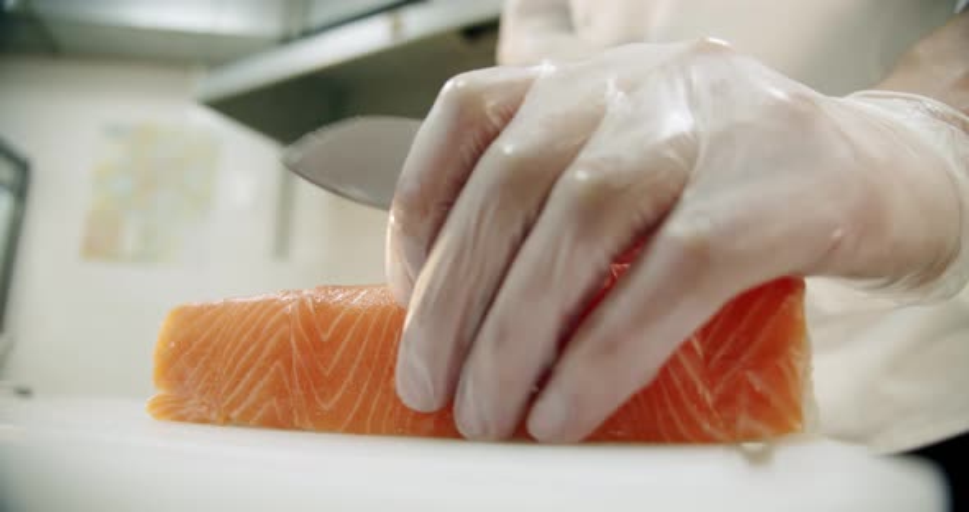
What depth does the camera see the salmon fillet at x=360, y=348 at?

approximately 22 cm

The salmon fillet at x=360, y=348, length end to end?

approximately 20 cm

